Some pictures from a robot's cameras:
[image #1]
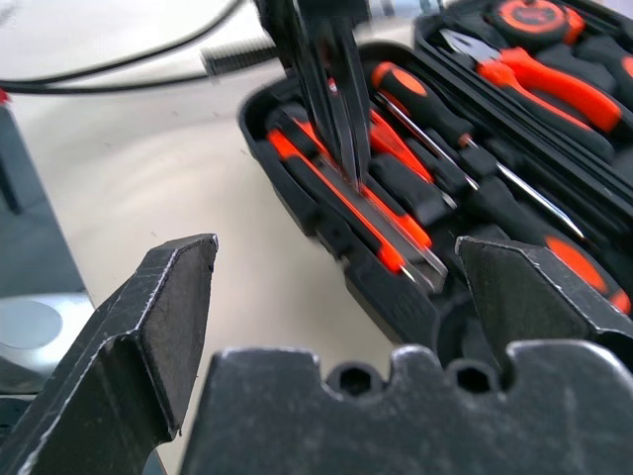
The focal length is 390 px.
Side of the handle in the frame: right.
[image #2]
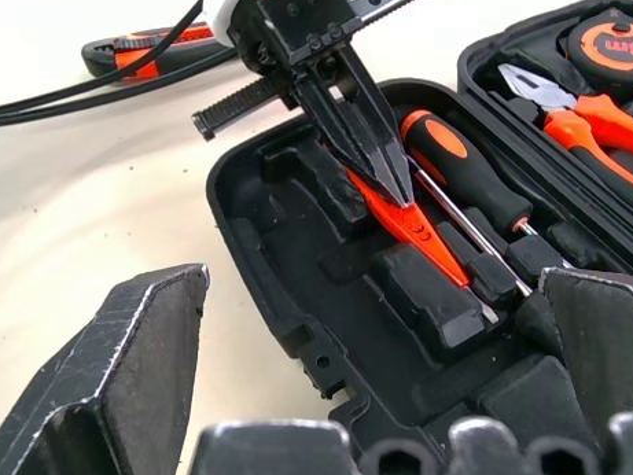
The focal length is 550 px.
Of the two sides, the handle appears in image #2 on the right.
